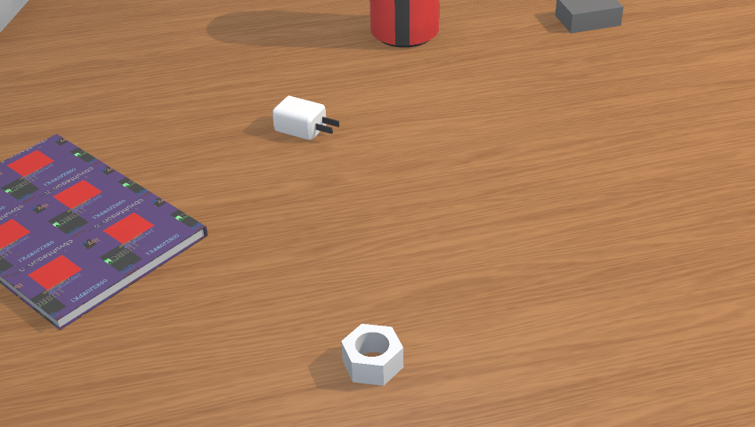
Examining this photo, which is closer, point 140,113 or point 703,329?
point 703,329

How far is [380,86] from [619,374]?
429 millimetres

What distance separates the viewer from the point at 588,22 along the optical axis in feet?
3.638

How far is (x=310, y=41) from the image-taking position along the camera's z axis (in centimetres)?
111.2

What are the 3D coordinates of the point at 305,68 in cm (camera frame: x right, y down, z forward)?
(-7.5, -15.0, 106.6)

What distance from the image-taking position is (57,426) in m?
0.698

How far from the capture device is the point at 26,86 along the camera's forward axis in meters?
1.052

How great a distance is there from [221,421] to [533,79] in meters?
0.512

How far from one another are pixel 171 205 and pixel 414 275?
0.221m

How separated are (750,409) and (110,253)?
0.495 m

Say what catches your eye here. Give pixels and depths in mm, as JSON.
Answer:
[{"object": "block", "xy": [588, 14], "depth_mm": 1103}, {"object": "nut", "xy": [377, 365], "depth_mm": 707}]

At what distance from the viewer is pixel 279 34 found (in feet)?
3.696

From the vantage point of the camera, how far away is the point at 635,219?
0.858 metres

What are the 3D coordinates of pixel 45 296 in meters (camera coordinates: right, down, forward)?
(-0.254, 0.064, 0.785)

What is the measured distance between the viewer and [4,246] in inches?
32.79

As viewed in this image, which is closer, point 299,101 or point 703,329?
point 703,329

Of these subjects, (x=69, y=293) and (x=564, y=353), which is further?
(x=69, y=293)

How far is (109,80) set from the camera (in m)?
1.058
